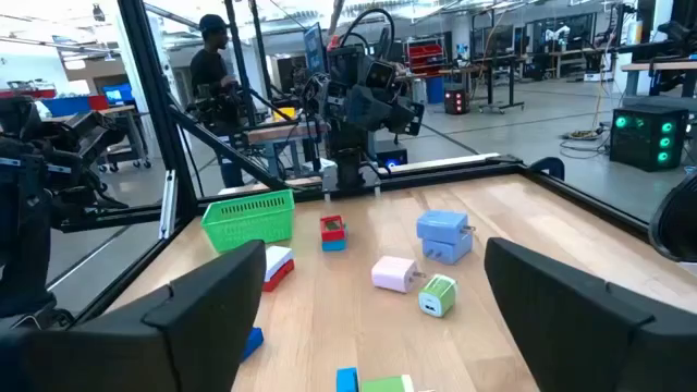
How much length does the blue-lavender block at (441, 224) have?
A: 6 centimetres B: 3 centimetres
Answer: A
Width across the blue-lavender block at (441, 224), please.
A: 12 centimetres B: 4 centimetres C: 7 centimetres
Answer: B
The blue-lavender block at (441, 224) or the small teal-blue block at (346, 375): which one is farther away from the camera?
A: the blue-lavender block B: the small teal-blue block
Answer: A
